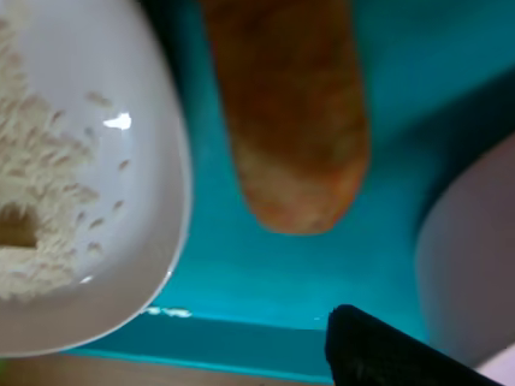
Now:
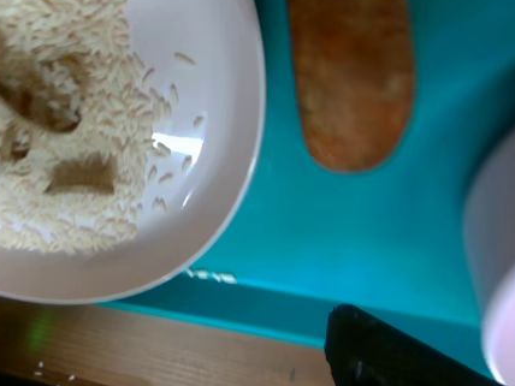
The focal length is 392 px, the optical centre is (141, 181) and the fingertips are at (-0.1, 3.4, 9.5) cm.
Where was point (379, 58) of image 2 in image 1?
[322, 118]
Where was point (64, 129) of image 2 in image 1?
out of view
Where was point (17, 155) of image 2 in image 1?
out of view
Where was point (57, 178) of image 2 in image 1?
out of view
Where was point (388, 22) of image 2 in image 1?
[330, 75]
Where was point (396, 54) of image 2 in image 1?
[342, 112]
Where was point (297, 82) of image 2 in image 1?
[230, 135]
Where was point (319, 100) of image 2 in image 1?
[255, 165]
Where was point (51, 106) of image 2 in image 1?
out of view
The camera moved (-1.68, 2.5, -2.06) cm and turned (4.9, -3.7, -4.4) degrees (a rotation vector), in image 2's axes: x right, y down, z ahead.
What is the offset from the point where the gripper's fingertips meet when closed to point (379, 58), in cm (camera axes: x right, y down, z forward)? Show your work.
Match in image 1: (322, 118)
Lens distortion: small
Without the rotation = (322, 118) rotated by (-4.9, 3.7, 4.4) degrees = (355, 166)
Shift in y = 166 − 58 = 108 px
Pixels from centre = 166 − 181 = -15 px
Depth = (focal length × move down − pixels from centre × move ahead) ÷ shift = (392 × 2.5 − (-15) × (-2.06)) ÷ 108 = (980 − 30.9) ÷ 108 = 949.1 ÷ 108 = 8.8 cm
Right of the camera = (x − centre x) × depth ÷ focal length = (379 − 141) × 8.8 ÷ 392 = 5.3 cm
Down from the camera = (y − centre y) × depth ÷ focal length = (58 − 181) × 8.8 ÷ 392 = -2.8 cm
Offset = (right, down, depth) − fingertips = (5.3, -2.8, 8.8) − (-0.1, 3.4, 9.5) = (5.4, -6.2, -0.7) cm
Between the fingers? no
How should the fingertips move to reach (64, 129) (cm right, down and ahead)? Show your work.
Match in image 1: out of view, so can't triangulate
Estimated depth ≈ 12.3 cm
Right of the camera = (x − centre x) × depth ÷ focal length = (64 − 141) × 12.3 ÷ 392 = -2.4 cm
Down from the camera = (y − centre y) × depth ÷ focal length = (129 − 181) × 12.3 ÷ 392 = -1.6 cm
Offset = (right, down, depth) − fingertips = (-2.4, -1.6, 12.3) − (-0.1, 3.4, 9.5) = (-2.3, -5.0, 2.8) cm
Between the fingers? no
